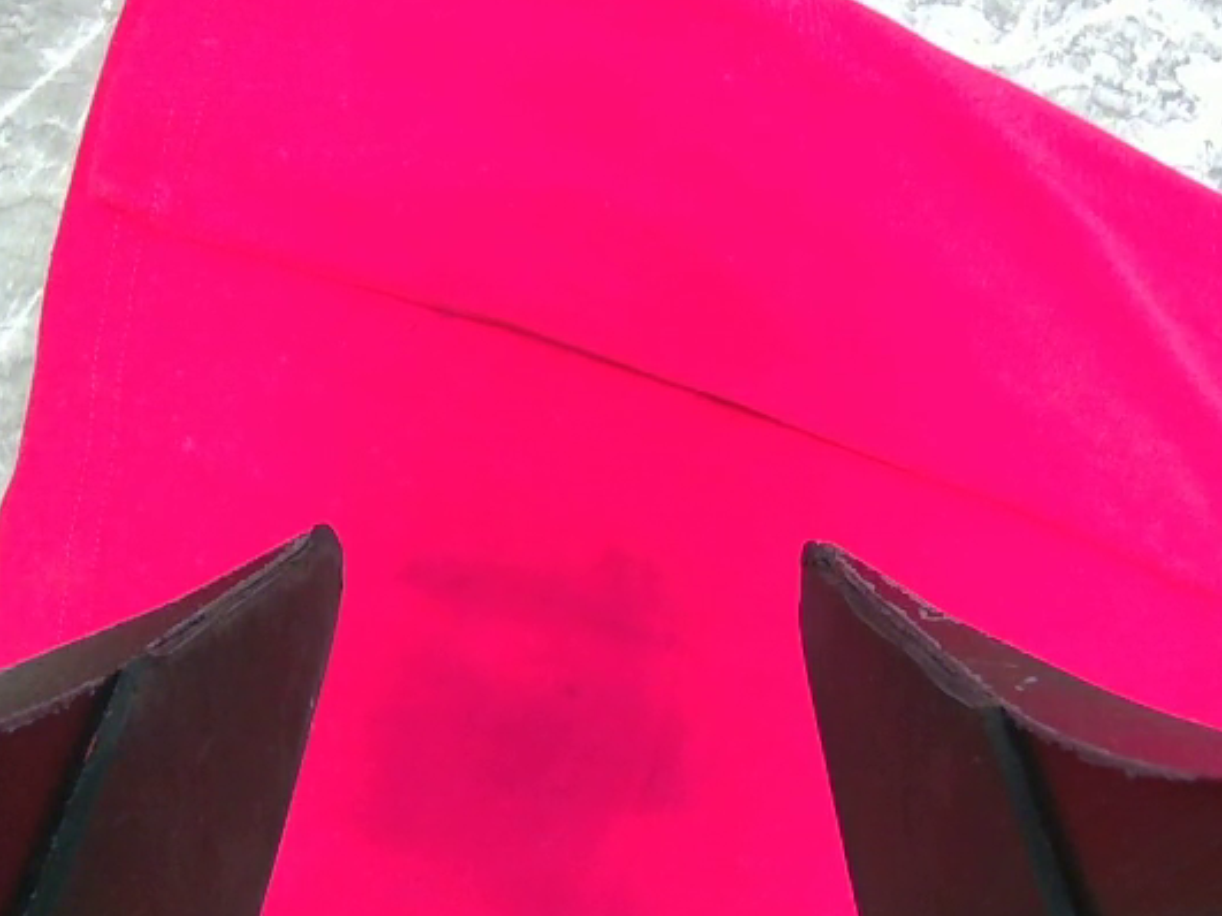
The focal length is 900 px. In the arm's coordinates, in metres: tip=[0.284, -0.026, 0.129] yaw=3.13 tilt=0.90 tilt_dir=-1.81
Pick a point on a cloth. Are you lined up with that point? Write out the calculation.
Cloth: at (525, 240)
Spot straight below the gripper: (476, 506)
Error right in the image ≈ 0.012 m
Error up in the image ≈ 0.076 m
Image right, in the arm's axes = (cos(yaw), sin(yaw)) = (cos(3.13), sin(3.13)) = (-1.000, 0.012)
Image up, in the arm's axes = (-sin(yaw), cos(yaw)) = (-0.012, -1.000)
Move = error right × image right + error up × image up = 0.012 × (-1.000, 0.012) + 0.076 × (-0.012, -1.000) = (-0.013, -0.076) m
Goal = tip + move = (0.284, -0.026) + (-0.013, -0.076) = (0.271, -0.102) m
Distance to move = √((-0.013)² + (-0.076)²) = 0.077 m
Lined up (within 0.02 m)? 0.077 ≥ 0.02, so no
